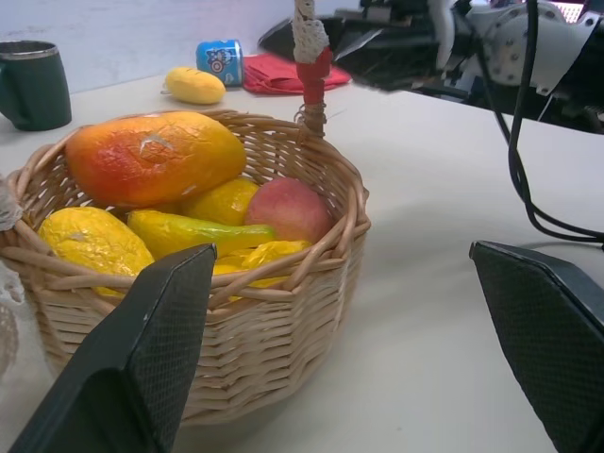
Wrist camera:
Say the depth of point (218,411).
187 mm.

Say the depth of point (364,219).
194 mm.

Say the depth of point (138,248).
194 mm.

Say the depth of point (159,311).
66 mm.

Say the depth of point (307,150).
274 mm.

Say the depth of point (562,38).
261 mm.

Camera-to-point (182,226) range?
213 mm.

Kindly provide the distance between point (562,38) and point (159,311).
324 mm.

